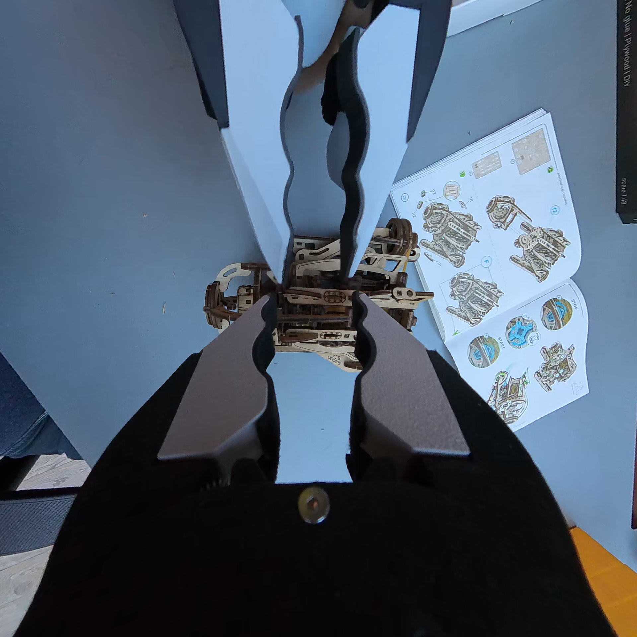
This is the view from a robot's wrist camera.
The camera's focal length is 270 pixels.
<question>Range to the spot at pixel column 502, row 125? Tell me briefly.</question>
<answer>Roughly 9 in.</answer>
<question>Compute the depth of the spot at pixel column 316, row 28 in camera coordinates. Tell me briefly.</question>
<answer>That's 4 in.</answer>
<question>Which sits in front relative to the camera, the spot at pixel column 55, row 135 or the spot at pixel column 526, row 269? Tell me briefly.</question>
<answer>The closer one is the spot at pixel column 55, row 135.</answer>
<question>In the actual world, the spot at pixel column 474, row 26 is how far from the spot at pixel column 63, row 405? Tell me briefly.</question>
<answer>About 17 in, straight-line.</answer>
